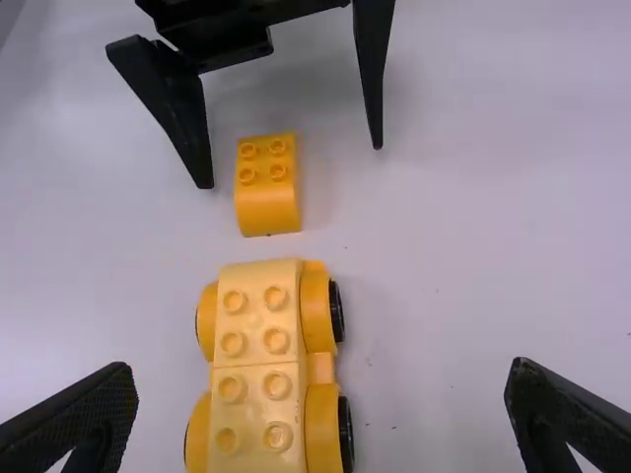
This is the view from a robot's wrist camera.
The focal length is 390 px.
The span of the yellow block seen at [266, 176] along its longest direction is 55 mm.
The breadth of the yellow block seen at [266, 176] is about 33 mm.
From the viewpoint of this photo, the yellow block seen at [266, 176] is 198 mm away.
